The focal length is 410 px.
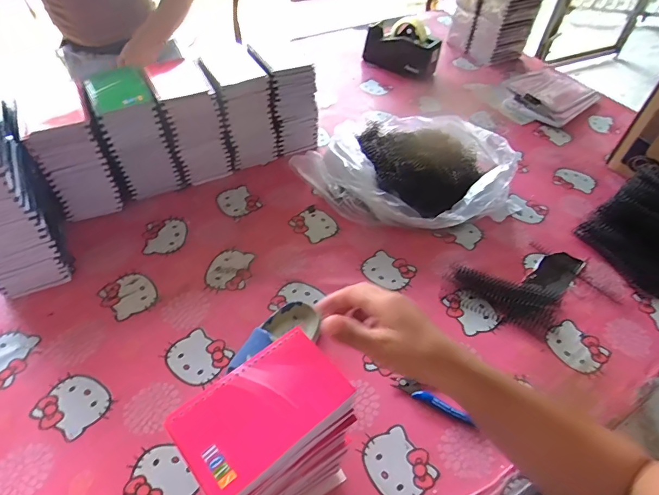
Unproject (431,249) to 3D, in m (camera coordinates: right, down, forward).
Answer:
(0.176, 0.004, 0.706)

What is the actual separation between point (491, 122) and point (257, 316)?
790mm

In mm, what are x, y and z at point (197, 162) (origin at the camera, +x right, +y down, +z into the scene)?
(-247, -158, 765)

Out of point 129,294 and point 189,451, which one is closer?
point 189,451

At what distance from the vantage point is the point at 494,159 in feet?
2.459

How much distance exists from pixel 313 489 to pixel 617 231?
25.76 inches

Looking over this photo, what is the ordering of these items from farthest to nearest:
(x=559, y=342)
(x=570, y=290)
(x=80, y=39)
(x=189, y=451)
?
(x=80, y=39)
(x=570, y=290)
(x=559, y=342)
(x=189, y=451)

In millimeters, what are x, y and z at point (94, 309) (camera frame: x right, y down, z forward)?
(-348, 91, 605)

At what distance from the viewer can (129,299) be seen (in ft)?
2.026

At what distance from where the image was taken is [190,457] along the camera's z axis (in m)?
0.302

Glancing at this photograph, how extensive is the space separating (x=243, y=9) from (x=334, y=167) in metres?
1.374

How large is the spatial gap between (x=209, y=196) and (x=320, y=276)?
0.927 feet

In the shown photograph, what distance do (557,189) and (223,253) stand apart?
671 millimetres

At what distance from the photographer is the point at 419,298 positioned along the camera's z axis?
2.105ft

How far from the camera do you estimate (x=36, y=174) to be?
64.5 centimetres

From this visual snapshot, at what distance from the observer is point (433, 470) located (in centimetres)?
48.2

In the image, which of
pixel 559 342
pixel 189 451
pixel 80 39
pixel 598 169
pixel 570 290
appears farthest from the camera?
pixel 80 39

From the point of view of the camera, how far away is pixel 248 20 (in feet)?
5.824

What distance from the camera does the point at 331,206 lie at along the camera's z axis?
0.753 m

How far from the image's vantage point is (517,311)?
62.0 cm

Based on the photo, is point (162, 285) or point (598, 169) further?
point (598, 169)

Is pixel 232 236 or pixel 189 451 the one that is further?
pixel 232 236

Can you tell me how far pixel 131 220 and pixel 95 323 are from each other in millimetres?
214
